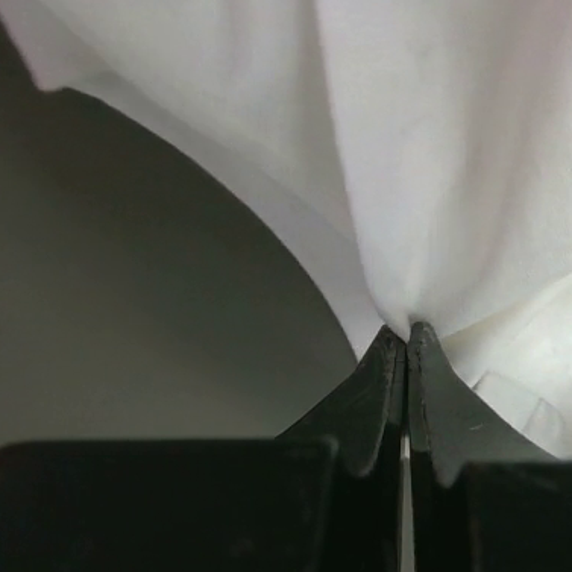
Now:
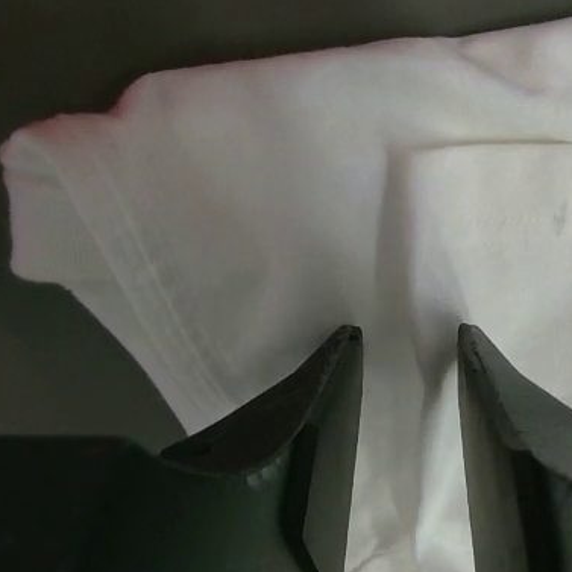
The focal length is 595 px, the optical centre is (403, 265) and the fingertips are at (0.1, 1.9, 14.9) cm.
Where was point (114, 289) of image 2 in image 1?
[120, 81]
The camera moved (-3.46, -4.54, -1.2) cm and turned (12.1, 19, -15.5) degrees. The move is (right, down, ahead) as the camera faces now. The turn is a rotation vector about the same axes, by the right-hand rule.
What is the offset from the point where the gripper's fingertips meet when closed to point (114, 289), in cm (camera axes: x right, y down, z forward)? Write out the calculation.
In image 1: (120, 81)
Lens distortion: small
Corrected for the turn = (120, 81) rotated by (-12.1, -19, 15.5) degrees = (-87, 77)
Shift in y = 77 - 289 = -212 px
Pixels from centre = 77 - 265 = -188 px
Depth = (focal length · move down - pixels from centre · move ahead) / shift = (595 · (-4.54) - (-188) · (-1.2)) / (-212) = (-2701.3 - 225.6) / (-212) = -2926.9 / (-212) = 13.8 cm
Right of the camera = (x - centre x) · depth / focal length = (114 - 403) · 13.8 / 595 = -6.7 cm
Down from the camera = (y - centre y) · depth / focal length = (289 - 265) · 13.8 / 595 = 0.6 cm
Offset = (right, down, depth) - fingertips = (-6.7, 0.6, 13.8) - (0.1, 1.9, 14.9) = (-6.8, -1.3, -1.1) cm
Between the fingers? no
